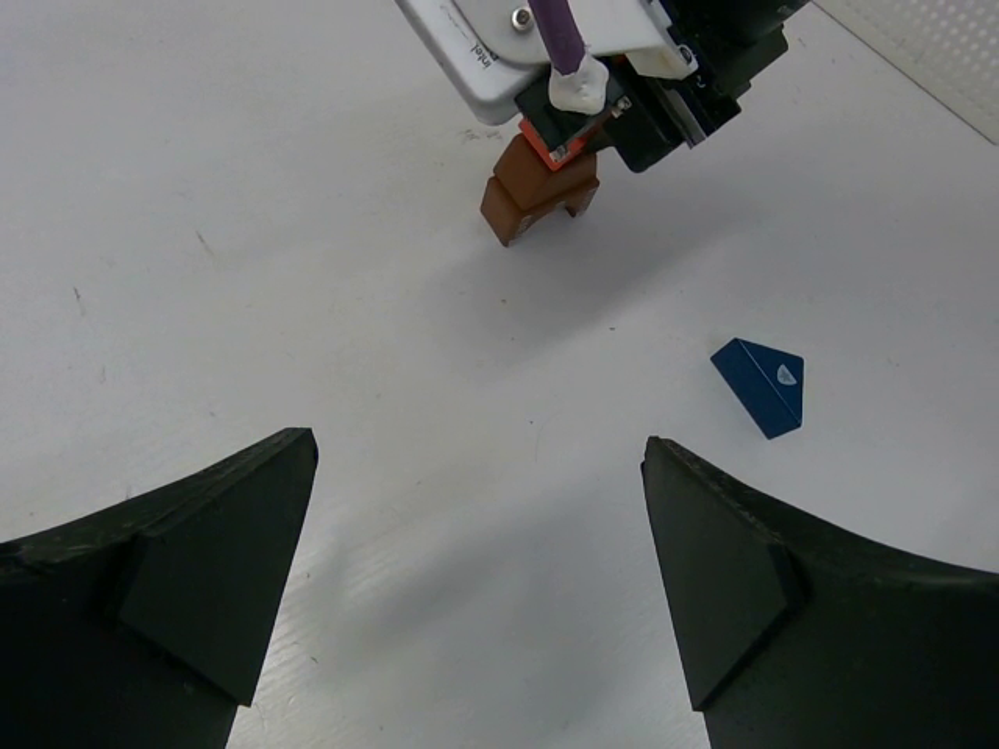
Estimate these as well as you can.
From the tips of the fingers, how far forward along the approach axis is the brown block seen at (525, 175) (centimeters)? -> Approximately 20.2 centimeters.
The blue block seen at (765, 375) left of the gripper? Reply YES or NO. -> NO.
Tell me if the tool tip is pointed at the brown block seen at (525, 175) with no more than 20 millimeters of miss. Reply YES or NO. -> NO.
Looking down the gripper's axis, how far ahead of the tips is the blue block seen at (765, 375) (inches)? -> Approximately 5.0 inches.
